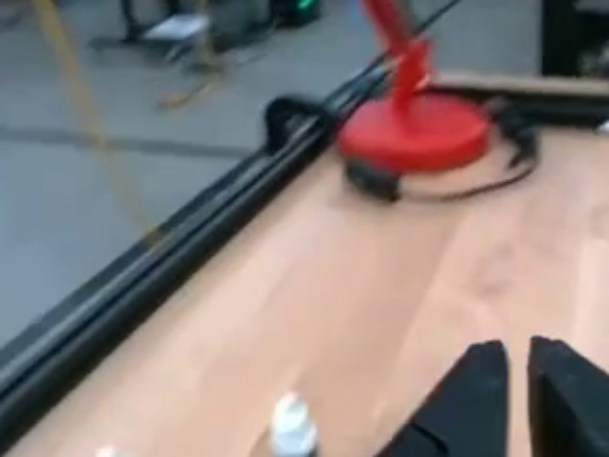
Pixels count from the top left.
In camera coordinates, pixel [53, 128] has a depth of 3.54 m.
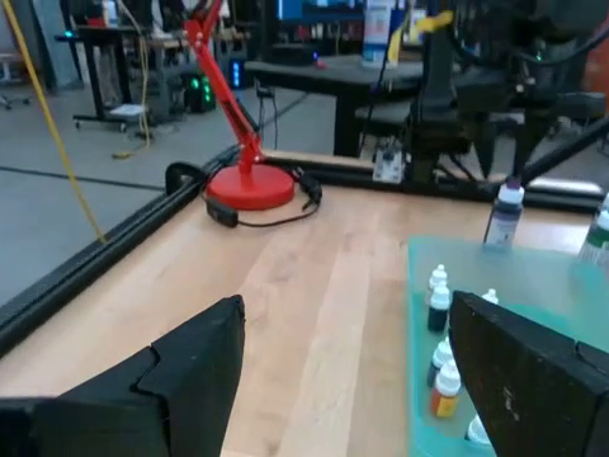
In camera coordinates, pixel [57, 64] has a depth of 5.52 m.
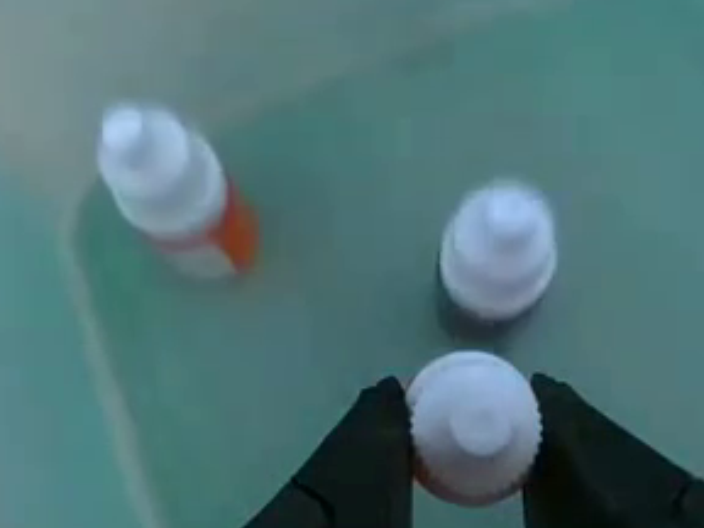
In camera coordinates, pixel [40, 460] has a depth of 0.15 m.
